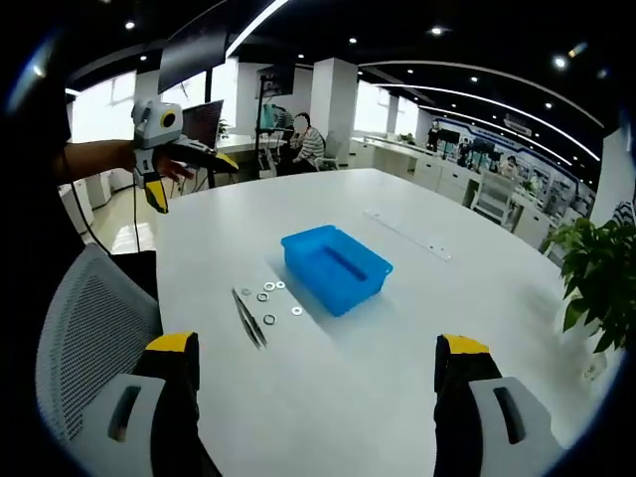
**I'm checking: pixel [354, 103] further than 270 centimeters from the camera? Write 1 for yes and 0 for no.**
1

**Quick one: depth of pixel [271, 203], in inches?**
Roughly 25.2 inches.

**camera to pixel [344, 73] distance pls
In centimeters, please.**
Roughly 333.0 centimeters.

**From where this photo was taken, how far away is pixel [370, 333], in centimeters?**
Roughly 27.7 centimeters.

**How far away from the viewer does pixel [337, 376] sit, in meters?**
Roughly 0.218 meters.

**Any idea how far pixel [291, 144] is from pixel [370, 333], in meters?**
Roughly 2.408 meters.

